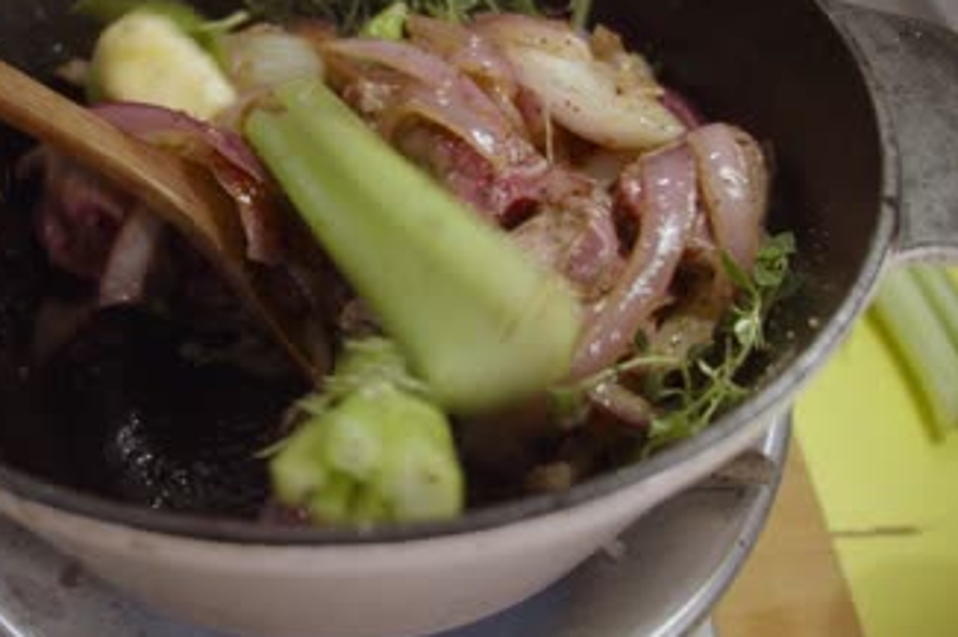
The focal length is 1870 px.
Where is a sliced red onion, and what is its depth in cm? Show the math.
Location: (645, 259)
Edges: (589, 374), (689, 151)
Size in pixels = sqrt((689 - 589)**2 + (374 - 151)**2) = 244 px
Real size ~ 6.0 cm
Distance from the camera = focal length * real size / size in pixels = 1870 * 6.0 / 244 = 46.0 cm
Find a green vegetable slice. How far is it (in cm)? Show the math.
Location: (418, 256)
Edges: (274, 95), (548, 388)
Size in pixels = sqrt((548 - 274)**2 + (388 - 95)**2) = 401 px
Real size ~ 9.2 cm
Distance from the camera = focal length * real size / size in pixels = 1870 * 9.2 / 401 = 42.9 cm
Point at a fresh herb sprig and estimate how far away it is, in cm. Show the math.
Location: (724, 353)
Edges: (653, 450), (791, 236)
Size in pixels = sqrt((791 - 653)**2 + (450 - 236)**2) = 255 px
Real size ~ 6.1 cm
Distance from the camera = focal length * real size / size in pixels = 1870 * 6.1 / 255 = 44.7 cm
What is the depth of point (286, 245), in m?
0.483
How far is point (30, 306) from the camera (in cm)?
52.1
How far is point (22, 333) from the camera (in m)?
0.515
